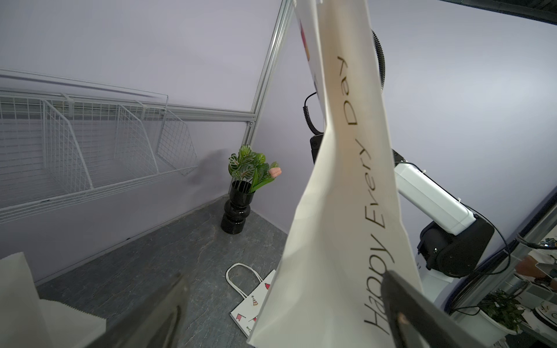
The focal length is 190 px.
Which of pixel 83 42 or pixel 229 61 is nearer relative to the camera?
pixel 83 42

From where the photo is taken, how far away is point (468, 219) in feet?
1.180

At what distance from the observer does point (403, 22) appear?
2.093ft

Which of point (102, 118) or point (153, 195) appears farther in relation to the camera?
point (153, 195)

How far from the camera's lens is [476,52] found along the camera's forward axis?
58.1cm

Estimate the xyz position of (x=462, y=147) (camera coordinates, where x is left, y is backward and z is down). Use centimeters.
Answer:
(-58.5, -62.7, -7.2)

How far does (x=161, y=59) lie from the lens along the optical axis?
0.473 meters

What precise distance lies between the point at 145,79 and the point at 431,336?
0.597 meters

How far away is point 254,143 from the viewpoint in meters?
0.933

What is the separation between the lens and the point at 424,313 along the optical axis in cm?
6.9

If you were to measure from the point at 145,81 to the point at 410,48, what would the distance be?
0.788 m

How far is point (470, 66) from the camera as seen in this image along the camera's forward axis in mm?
591

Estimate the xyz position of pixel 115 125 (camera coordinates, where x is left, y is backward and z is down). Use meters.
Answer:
(0.367, -0.431, -0.096)

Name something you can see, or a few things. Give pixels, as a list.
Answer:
- wire rack (90, 150)

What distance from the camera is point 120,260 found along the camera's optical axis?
1.734ft

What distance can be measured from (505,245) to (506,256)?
1.36 inches

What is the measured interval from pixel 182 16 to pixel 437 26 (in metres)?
0.743
